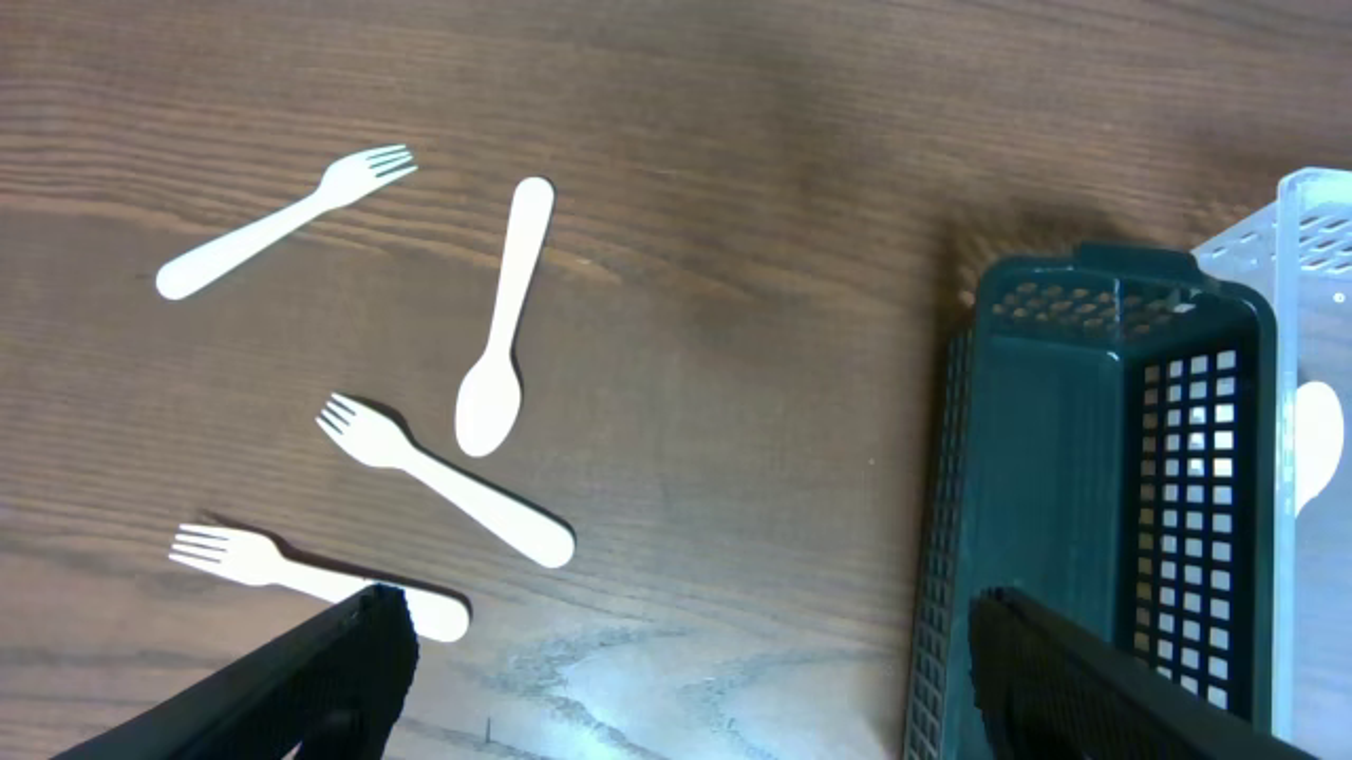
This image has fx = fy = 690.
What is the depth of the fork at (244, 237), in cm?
39.5
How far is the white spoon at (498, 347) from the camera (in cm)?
39.3
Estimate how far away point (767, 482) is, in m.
0.372
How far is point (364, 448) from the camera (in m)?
0.375
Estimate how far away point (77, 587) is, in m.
0.368
